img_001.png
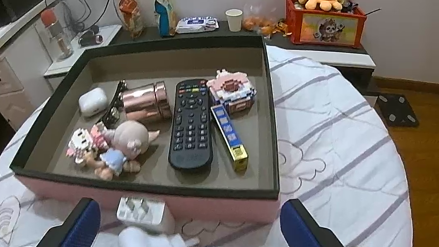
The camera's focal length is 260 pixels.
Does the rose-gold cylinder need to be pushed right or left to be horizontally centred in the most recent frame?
Right

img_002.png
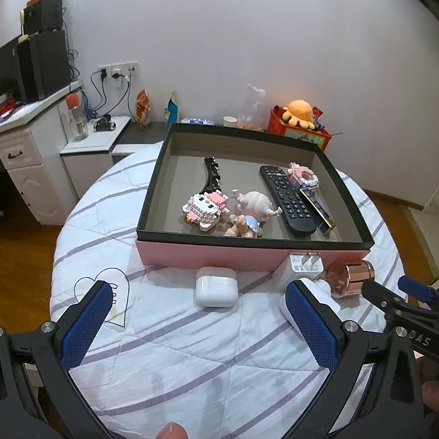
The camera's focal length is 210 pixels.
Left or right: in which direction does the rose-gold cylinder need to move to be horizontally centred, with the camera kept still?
Left

